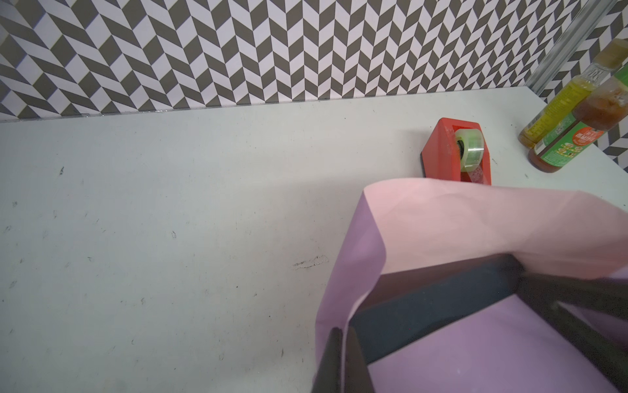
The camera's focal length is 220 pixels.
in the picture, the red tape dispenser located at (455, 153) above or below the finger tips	above
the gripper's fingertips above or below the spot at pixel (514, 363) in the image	above
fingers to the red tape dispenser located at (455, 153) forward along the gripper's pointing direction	0.21 m
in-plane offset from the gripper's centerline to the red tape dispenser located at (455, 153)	right 0.15 m, up 0.02 m
